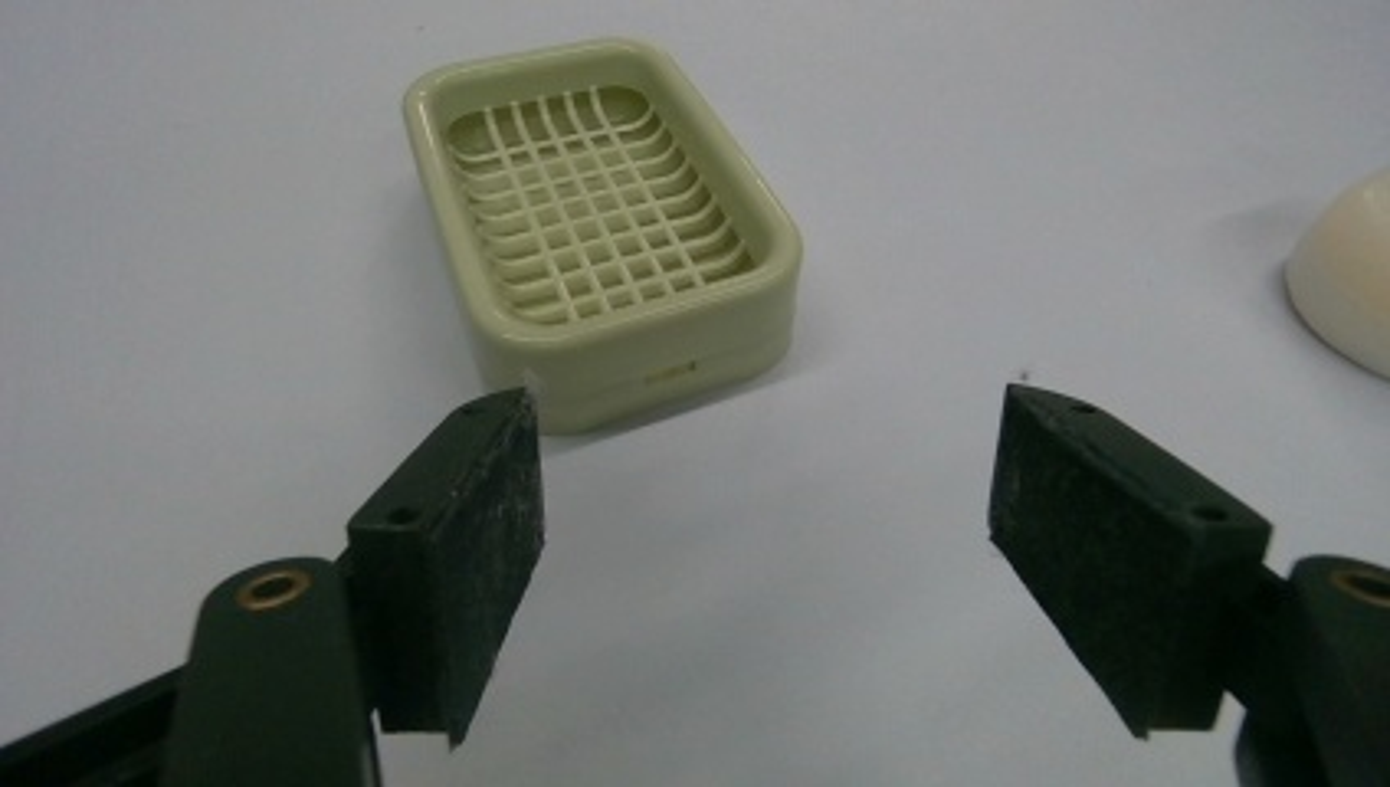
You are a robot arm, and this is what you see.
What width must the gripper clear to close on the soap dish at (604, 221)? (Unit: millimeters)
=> roughly 84 mm
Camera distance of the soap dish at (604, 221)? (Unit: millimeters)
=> roughly 205 mm
